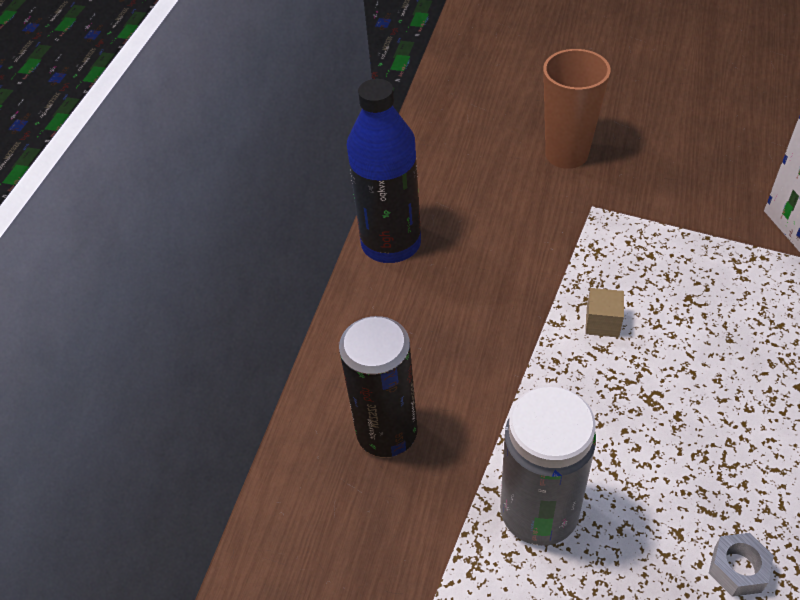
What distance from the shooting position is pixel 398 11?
242.5 centimetres

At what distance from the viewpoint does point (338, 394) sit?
2.548 ft

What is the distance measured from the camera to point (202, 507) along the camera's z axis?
1183 mm

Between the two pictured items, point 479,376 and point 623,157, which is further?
point 623,157

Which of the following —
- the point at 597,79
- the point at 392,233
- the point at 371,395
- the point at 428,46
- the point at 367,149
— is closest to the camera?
the point at 371,395

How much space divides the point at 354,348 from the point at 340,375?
0.501 feet

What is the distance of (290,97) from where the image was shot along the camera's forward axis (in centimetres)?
124.0

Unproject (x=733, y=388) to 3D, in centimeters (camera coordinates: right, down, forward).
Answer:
(28.9, 7.7, 75.2)

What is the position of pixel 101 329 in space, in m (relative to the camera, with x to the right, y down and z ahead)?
(-0.296, 0.029, 0.861)

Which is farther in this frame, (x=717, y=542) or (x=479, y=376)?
(x=479, y=376)

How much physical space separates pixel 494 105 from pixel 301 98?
1.235 ft

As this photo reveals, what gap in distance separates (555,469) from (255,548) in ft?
0.85

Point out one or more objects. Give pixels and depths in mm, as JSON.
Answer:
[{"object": "cup", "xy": [572, 104], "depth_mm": 864}, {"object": "cube", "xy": [604, 312], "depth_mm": 774}]

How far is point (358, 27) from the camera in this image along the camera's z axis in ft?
4.88

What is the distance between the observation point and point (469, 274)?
85.6cm

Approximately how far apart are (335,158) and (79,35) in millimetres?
1346

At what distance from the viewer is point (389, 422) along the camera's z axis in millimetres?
686

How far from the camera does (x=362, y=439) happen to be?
0.72 m
